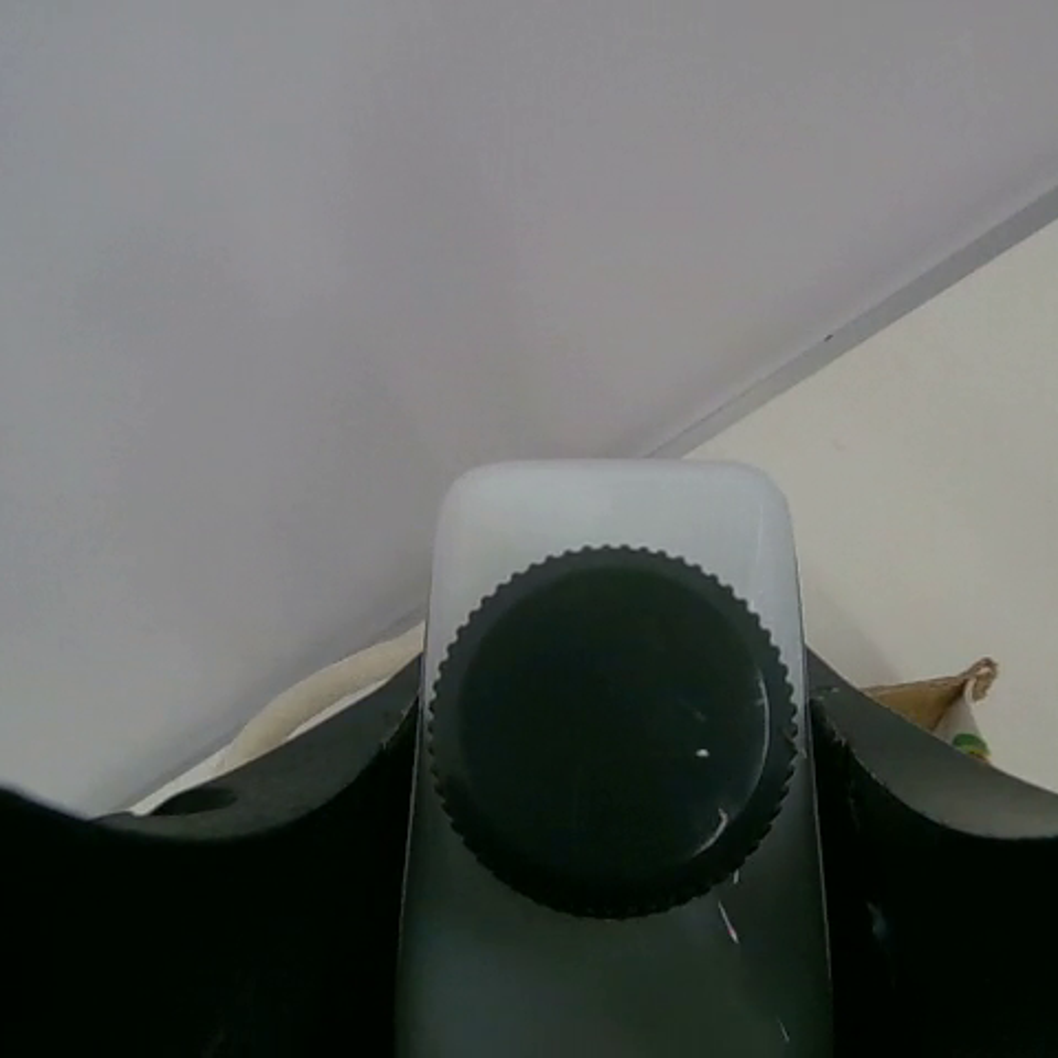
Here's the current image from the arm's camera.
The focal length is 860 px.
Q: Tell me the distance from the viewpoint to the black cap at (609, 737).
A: 79 mm
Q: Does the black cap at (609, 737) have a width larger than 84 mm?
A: no
